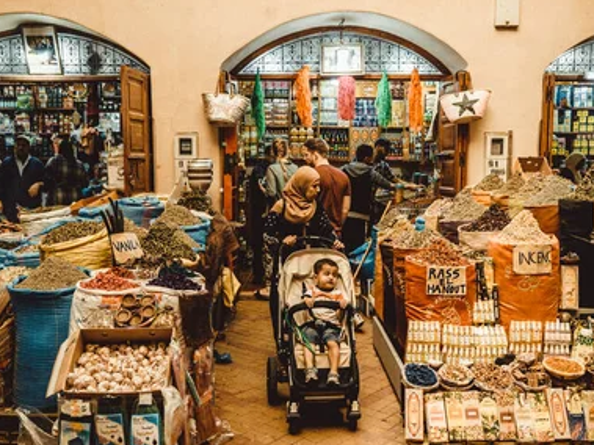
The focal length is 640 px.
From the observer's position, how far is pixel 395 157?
37.2 feet

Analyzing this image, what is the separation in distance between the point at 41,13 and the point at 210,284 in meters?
4.81

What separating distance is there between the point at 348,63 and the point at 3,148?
6.09 meters

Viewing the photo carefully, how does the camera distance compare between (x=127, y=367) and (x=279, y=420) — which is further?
(x=279, y=420)

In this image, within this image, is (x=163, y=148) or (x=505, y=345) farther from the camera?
(x=163, y=148)

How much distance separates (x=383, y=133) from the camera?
11.5m

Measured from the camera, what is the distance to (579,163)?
8.93 meters

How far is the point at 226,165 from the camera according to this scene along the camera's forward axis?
29.0 ft

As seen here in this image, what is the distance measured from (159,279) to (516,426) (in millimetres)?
2548

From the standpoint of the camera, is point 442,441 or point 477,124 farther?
point 477,124

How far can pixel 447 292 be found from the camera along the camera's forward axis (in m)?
4.83

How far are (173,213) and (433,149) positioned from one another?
20.6ft

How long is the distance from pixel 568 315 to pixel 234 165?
17.6 feet

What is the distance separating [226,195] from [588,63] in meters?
6.42

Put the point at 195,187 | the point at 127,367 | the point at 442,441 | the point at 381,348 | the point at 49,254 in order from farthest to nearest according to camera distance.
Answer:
the point at 195,187, the point at 381,348, the point at 49,254, the point at 442,441, the point at 127,367

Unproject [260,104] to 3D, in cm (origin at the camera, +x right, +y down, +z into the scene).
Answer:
(-55, -183, 986)

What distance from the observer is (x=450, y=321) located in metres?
4.86

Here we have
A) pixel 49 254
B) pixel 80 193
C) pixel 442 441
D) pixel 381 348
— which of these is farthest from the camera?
pixel 80 193

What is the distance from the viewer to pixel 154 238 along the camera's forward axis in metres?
4.97

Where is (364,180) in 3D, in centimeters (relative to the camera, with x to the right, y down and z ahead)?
(91, -56, 854)

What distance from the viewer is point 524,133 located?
8464 millimetres

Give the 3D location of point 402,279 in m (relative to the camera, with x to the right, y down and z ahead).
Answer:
(0.85, 0.46, 5.13)

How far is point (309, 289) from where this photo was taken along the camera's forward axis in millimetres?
4941
